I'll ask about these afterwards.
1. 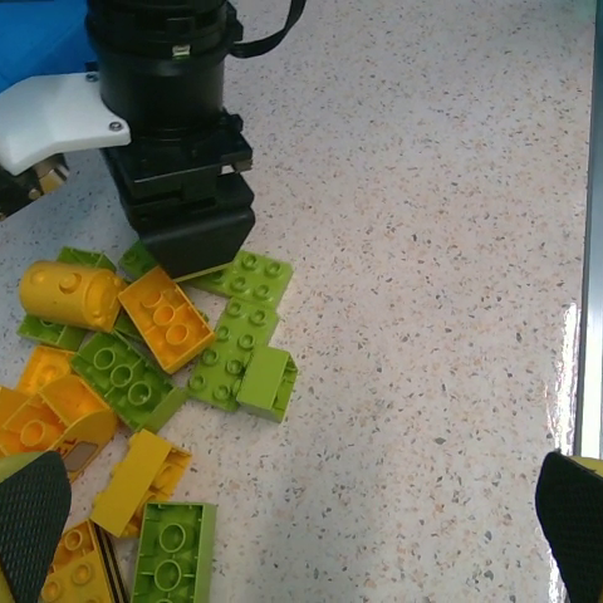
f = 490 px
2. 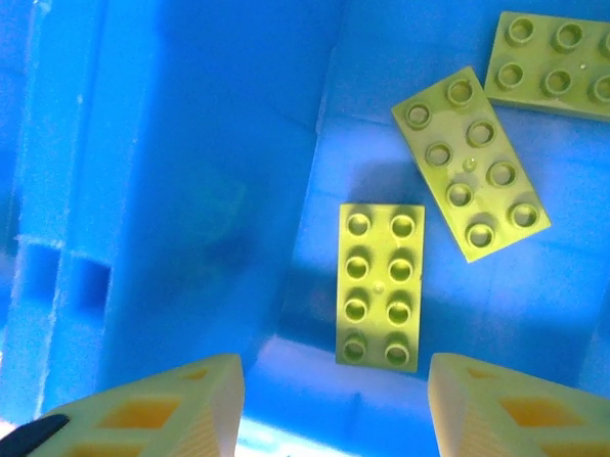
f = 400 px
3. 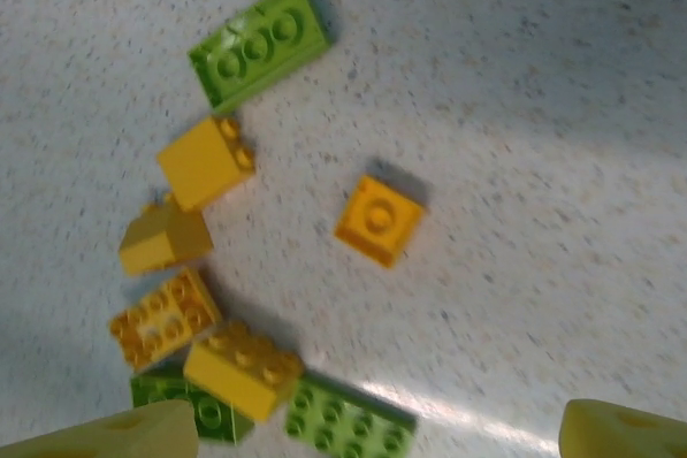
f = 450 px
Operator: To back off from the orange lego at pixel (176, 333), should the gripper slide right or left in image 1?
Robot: right
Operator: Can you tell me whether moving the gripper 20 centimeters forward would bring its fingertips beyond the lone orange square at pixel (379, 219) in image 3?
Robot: yep
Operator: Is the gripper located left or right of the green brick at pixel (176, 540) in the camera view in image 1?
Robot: right
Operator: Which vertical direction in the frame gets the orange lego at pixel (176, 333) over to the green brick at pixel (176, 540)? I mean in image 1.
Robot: down
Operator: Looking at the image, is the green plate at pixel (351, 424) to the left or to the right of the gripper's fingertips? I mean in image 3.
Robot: left
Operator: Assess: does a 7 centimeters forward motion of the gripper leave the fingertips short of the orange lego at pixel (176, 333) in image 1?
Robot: yep
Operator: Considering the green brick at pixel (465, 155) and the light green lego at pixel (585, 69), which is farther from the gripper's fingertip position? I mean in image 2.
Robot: the light green lego
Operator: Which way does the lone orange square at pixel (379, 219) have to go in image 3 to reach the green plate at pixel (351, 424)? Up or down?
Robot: down
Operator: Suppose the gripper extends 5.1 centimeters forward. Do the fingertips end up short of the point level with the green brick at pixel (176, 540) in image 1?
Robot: yep
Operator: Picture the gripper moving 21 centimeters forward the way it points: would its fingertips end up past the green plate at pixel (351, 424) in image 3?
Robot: yep
